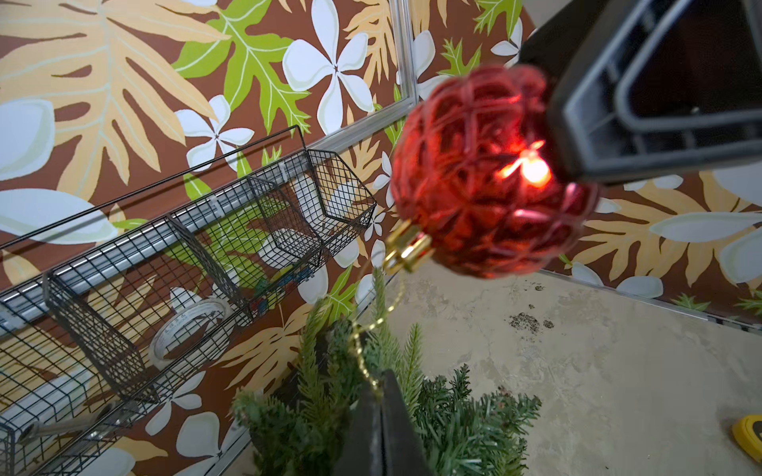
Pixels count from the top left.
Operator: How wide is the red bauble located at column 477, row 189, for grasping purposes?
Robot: For the red bauble located at column 477, row 189, the width is 35 mm.
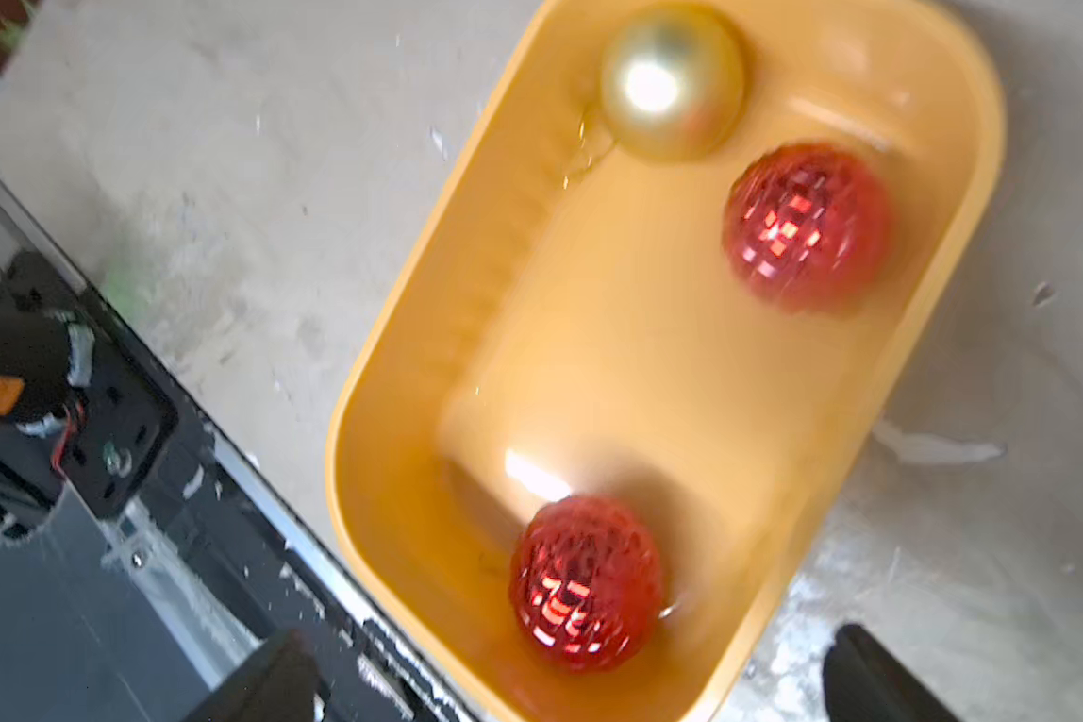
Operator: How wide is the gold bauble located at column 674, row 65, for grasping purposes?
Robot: For the gold bauble located at column 674, row 65, the width is 54 mm.
